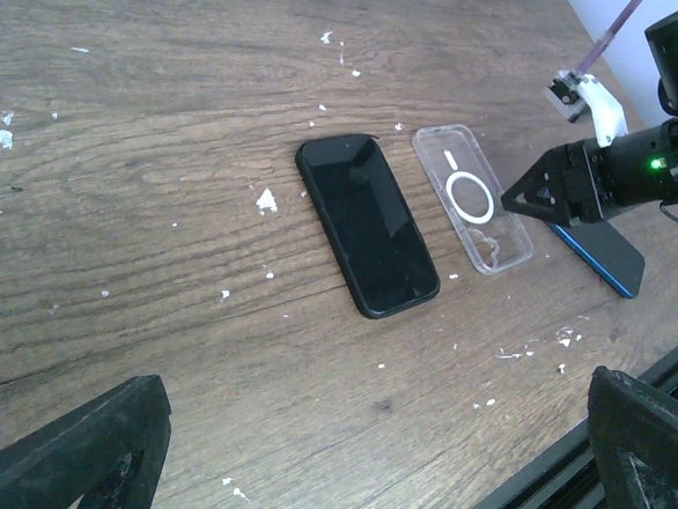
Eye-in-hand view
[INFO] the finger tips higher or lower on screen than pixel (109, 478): Higher.
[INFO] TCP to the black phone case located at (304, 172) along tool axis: 0.270 meters.
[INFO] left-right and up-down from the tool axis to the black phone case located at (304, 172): Left by 0.055 meters, down by 0.033 meters.
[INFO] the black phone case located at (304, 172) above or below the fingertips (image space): Above.
